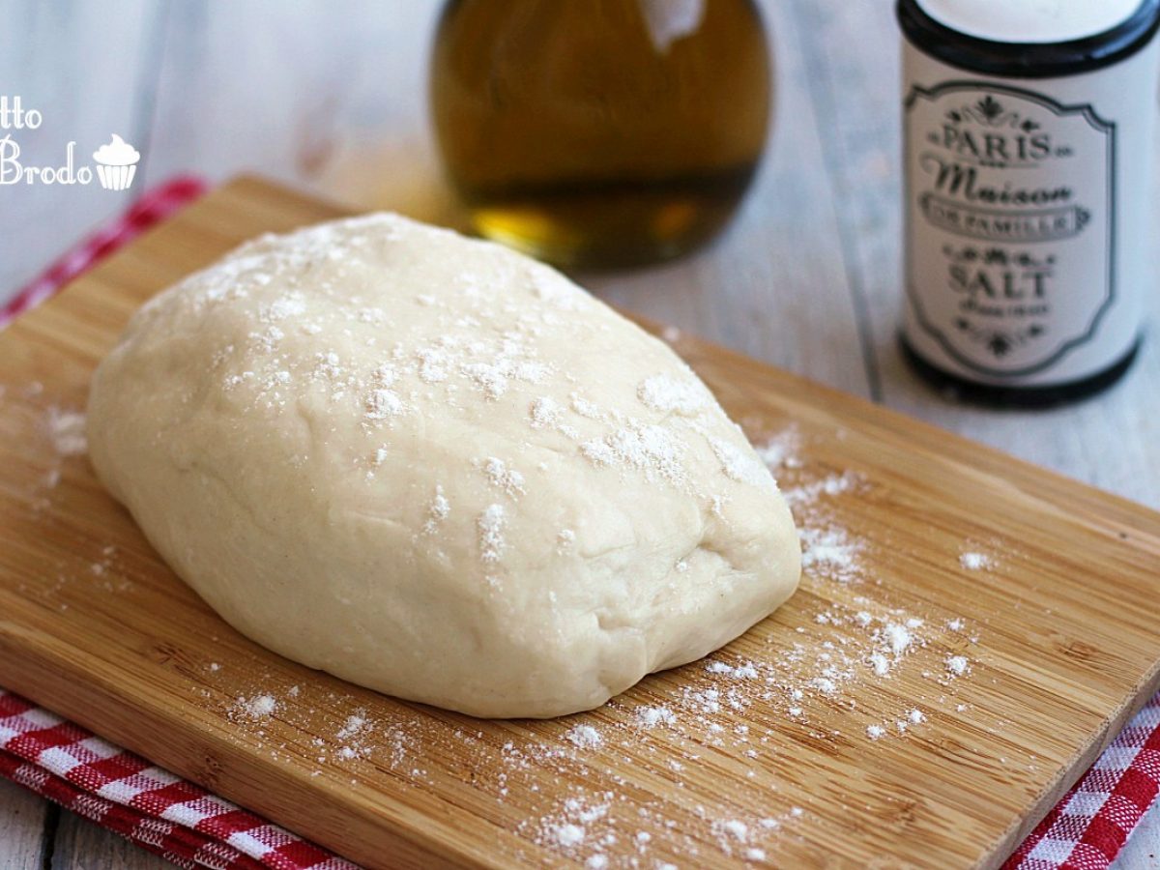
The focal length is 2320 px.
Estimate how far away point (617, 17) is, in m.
0.656
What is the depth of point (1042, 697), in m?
0.543
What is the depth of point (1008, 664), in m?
0.551
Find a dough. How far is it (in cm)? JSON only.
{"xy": [436, 470], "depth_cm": 53.3}
